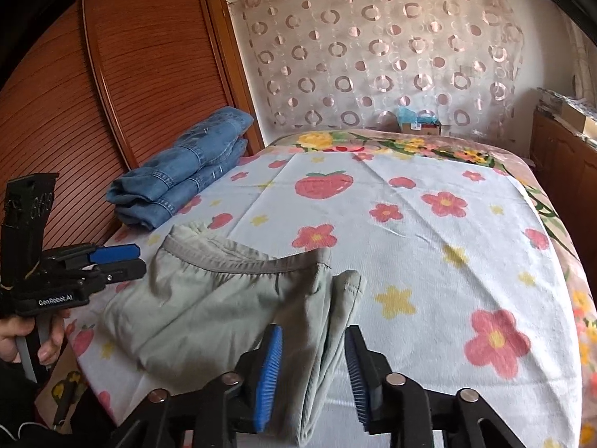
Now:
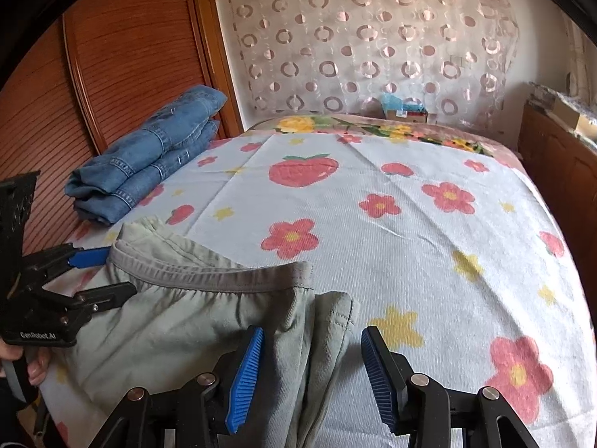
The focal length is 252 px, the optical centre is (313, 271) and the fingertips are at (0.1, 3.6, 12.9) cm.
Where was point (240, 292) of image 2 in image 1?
[278, 272]
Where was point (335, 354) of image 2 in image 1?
[348, 312]
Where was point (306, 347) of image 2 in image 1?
[327, 305]
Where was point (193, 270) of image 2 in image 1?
[238, 261]
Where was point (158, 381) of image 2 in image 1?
[210, 342]
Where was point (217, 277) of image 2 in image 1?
[260, 264]
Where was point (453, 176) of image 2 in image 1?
[450, 186]
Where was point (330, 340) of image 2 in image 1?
[344, 301]
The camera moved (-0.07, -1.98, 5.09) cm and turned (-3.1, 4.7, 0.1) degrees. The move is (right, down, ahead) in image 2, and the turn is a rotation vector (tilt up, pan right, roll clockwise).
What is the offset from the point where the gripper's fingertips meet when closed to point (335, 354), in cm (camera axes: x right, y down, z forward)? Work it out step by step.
Same point in image 1: (348, 312)
Lens distortion: small
Corrected for the turn = (348, 312) rotated by (3.1, -4.7, -0.1) degrees = (327, 298)
Shift in y = 298 − 354 = -56 px
Pixels from centre = 298 − 271 = 27 px
Depth = (focal length × move down − pixels from centre × move ahead) / shift = (252 × (-1.98) − 27 × 5.09) / (-56) = (-498.96 − 137.43) / (-56) = -636.39 / (-56) = 11.4 cm
Right of the camera ≈ 1.1 cm
Down from the camera ≈ 3.9 cm
Offset = (right, down, depth) − fingertips = (1.1, 3.9, 11.4) − (0.1, 3.6, 12.9) = (1.0, 0.3, -1.5) cm
Would the fingertips close on that exact spot? yes
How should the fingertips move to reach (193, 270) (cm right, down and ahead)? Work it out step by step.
Same point in image 1: (238, 261)
Lens distortion: too large to triangulate
Depth ≈ 16.3 cm
Right of the camera ≈ -8.4 cm
Down from the camera ≈ -0.1 cm
Offset = (right, down, depth) − fingertips = (-8.4, -0.1, 16.3) − (0.1, 3.6, 12.9) = (-8.5, -3.7, 3.4) cm
Would the fingertips close on that exact spot? no
